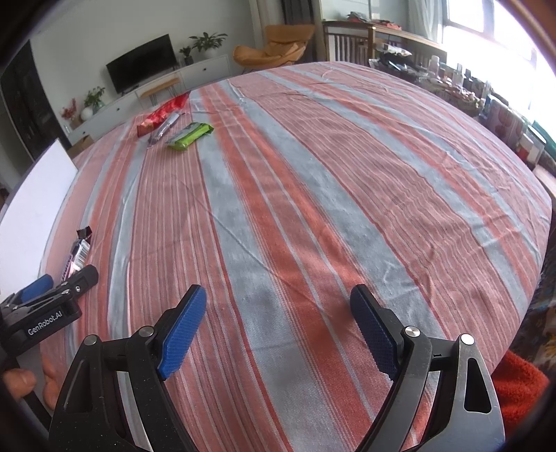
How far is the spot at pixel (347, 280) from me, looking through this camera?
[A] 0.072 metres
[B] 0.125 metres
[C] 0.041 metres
[B]
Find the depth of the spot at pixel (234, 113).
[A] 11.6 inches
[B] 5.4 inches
[A]
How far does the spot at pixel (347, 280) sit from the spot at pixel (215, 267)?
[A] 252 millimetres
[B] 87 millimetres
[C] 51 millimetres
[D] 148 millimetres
[B]
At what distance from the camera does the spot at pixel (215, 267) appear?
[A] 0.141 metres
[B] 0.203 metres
[A]
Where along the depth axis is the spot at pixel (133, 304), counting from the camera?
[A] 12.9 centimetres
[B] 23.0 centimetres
[A]
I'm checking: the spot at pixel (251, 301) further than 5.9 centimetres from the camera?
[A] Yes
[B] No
[A]
